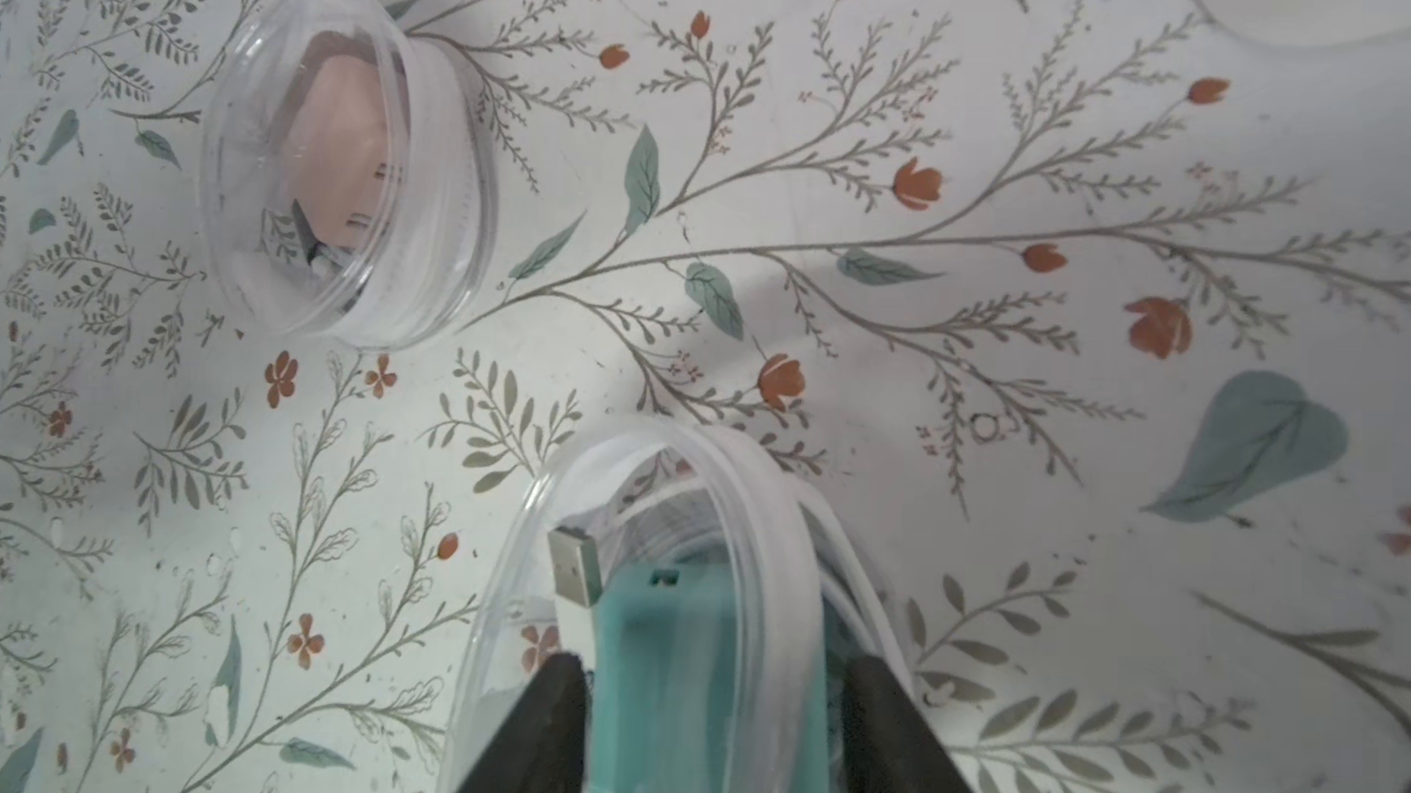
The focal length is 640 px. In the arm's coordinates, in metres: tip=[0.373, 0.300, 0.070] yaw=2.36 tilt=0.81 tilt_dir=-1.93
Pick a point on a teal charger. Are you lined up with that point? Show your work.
Teal charger: at (685, 710)
Going straight down, the gripper lands at: (742, 680)
Error right in the image ≈ -0.010 m
Error up in the image ≈ -0.006 m
Image right, in the arm's axes = (cos(yaw), sin(yaw)) = (cos(2.36), sin(2.36)) = (-0.710, 0.704)
Image up, in the arm's axes = (-sin(yaw), cos(yaw)) = (-0.704, -0.710)
Move = error right × image right + error up × image up = -0.010 × (-0.710, 0.704) + (-0.006) × (-0.704, -0.710) = (0.011, -0.003) m
Goal = tip + move = (0.373, 0.300) + (0.011, -0.003) = (0.384, 0.297) m
Length of the move = √(0.011² + (-0.003)²) = 0.011 m
Lined up (within 0.02 m)? 0.011 < 0.02, so yes
